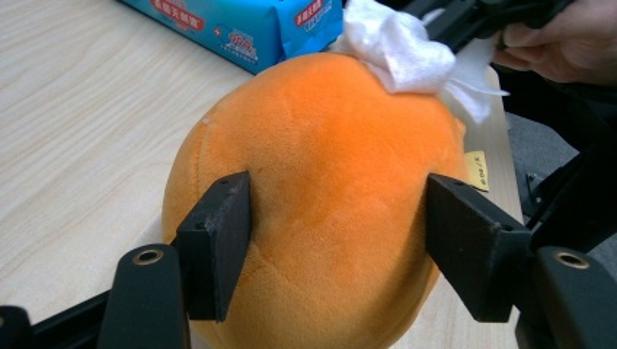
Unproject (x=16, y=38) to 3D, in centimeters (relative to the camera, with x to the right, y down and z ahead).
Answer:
(-22.4, -10.5, 24.1)

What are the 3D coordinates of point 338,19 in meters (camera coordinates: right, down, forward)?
(0.029, -0.152, 0.308)

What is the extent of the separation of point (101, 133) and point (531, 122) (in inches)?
77.44

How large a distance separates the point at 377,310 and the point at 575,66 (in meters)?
0.225

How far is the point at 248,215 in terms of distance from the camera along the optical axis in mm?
91

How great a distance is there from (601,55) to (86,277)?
0.311 meters

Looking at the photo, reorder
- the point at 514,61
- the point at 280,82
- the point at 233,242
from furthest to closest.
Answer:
1. the point at 514,61
2. the point at 280,82
3. the point at 233,242

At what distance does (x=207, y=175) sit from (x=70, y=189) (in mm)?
126

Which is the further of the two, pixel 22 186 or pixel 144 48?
pixel 144 48

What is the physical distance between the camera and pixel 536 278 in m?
0.062

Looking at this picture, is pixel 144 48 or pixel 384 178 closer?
pixel 384 178

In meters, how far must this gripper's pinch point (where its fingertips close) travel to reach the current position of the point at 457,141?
0.049

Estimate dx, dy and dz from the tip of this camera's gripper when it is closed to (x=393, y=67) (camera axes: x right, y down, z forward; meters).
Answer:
(0.023, -0.048, 0.006)

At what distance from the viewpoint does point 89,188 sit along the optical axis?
17.7 centimetres

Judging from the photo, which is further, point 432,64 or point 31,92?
point 31,92

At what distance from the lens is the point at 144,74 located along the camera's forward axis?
0.246m

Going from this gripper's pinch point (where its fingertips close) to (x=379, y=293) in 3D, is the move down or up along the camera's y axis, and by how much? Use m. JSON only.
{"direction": "down", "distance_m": 0.025}

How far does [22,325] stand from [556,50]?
27.4 centimetres

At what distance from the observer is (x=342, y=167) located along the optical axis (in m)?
0.090

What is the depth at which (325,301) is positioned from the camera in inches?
3.31

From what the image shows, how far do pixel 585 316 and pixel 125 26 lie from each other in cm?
34.8

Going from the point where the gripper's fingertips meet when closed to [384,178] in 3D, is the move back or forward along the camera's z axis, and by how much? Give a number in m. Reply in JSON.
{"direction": "back", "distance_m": 0.022}

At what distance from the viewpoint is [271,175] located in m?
0.093

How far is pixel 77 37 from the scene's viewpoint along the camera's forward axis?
258 mm

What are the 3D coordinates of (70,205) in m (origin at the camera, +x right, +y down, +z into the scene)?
(-0.128, 0.017, 0.168)

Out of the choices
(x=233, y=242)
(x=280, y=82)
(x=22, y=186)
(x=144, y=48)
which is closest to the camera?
(x=233, y=242)

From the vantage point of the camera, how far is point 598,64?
0.200m
